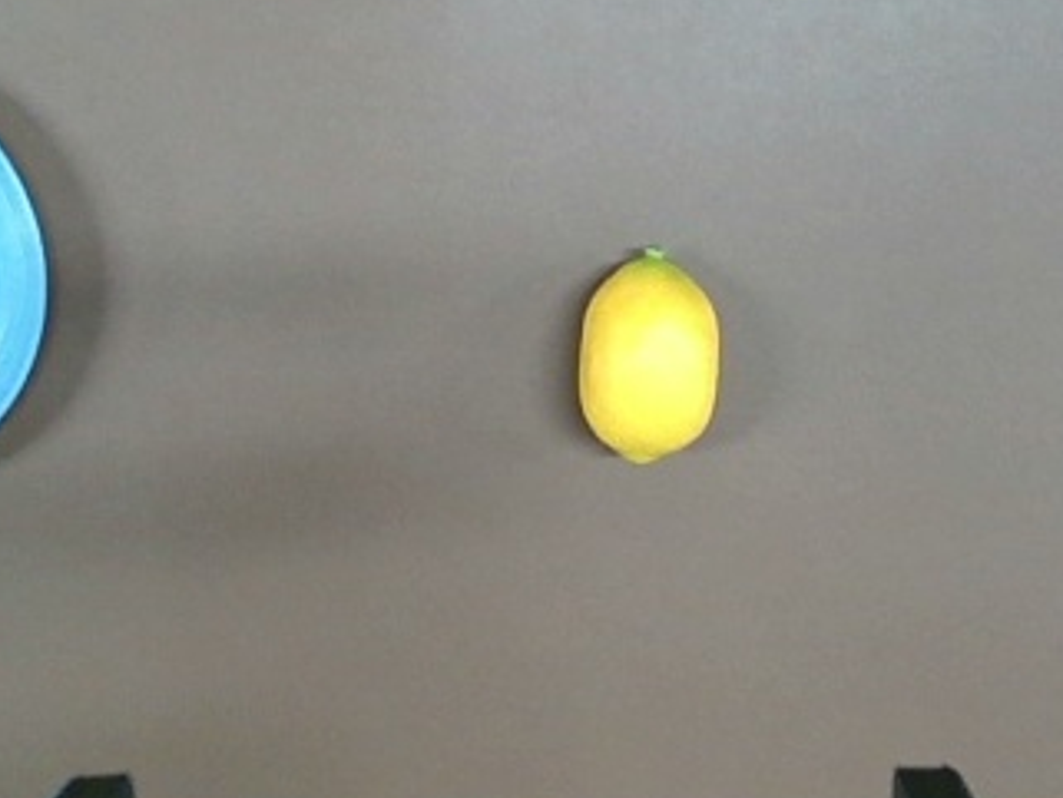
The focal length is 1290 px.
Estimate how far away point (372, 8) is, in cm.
56.2
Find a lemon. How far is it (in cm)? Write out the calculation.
Location: (650, 336)
Opposite edges: (649, 249), (649, 461)
Span in the image = 461 - 249 = 212 px
Physical span ~ 9.2 cm
Distance = focal length * physical span / span in the image = 1290 * 9.2 / 212 = 56.0 cm
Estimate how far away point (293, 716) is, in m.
0.619
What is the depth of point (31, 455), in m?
0.591
